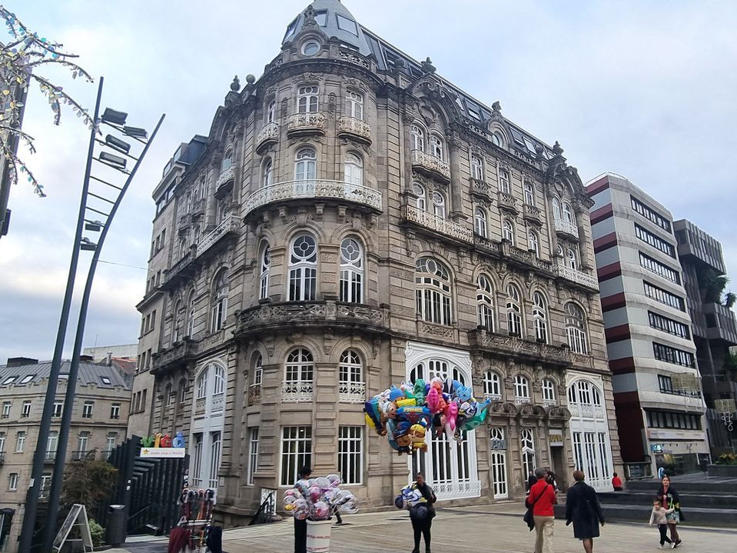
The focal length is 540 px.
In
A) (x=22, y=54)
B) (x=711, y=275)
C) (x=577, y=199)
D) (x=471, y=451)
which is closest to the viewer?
(x=22, y=54)

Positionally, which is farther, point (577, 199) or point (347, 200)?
point (577, 199)

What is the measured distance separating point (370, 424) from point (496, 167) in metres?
23.7

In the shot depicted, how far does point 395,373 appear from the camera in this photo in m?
23.2

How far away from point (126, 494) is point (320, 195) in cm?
1365

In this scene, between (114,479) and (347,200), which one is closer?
(347,200)

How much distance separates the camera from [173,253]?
129ft

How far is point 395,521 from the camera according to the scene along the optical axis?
59.7 ft

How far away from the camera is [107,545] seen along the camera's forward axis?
14015 mm

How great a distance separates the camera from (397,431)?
12919mm

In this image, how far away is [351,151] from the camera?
84.2ft

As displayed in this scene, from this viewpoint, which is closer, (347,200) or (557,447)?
(347,200)

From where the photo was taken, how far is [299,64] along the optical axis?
26003mm

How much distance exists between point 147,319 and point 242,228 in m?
19.1

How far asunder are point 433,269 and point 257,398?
10742 millimetres

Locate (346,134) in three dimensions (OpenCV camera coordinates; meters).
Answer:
(-0.99, -6.69, 25.25)

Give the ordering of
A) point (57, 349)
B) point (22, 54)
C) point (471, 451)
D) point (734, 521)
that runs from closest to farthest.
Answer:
point (22, 54) → point (57, 349) → point (734, 521) → point (471, 451)

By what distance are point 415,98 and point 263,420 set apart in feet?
60.4

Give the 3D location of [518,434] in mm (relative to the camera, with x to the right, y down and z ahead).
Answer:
(7899, 8322, 27821)

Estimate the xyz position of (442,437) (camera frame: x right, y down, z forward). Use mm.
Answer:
(3380, 7315, 24272)

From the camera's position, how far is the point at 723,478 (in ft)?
84.5

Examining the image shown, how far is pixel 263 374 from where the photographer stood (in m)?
22.1

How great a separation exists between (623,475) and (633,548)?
2486cm
